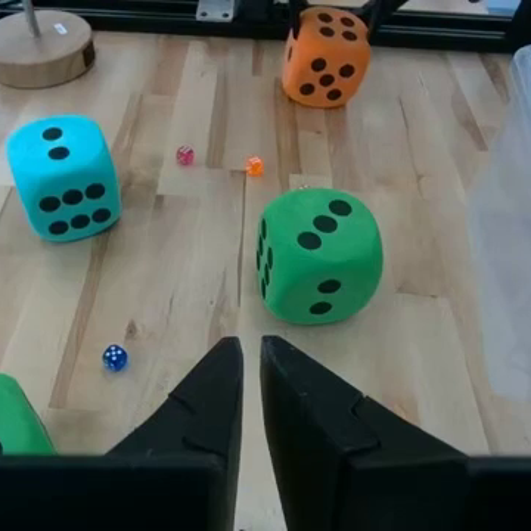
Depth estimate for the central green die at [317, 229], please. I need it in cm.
The camera's distance to the central green die at [317, 229] comes out to 33.8 cm.
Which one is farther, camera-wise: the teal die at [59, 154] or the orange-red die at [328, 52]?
In this photo, of the teal die at [59, 154] and the orange-red die at [328, 52], the more distant one is the orange-red die.
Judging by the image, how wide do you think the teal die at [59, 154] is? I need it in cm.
The width across the teal die at [59, 154] works out to 7.8 cm.
